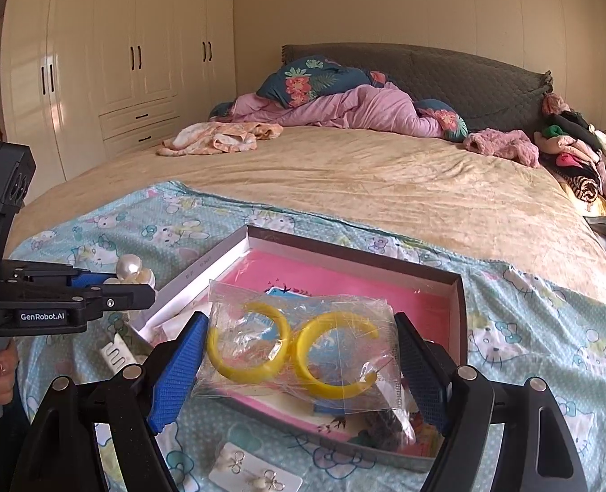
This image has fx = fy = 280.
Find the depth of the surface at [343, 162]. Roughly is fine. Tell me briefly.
Depth: 80 cm.
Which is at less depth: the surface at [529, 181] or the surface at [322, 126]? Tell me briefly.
Looks like the surface at [529, 181].
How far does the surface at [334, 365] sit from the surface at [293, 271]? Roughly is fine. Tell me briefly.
Just about 26 cm.
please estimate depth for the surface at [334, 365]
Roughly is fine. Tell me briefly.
It's roughly 9 cm from the lens.
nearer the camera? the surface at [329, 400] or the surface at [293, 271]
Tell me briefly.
The surface at [329, 400] is in front.
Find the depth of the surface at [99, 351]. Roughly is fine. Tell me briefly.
Looks like 23 cm.
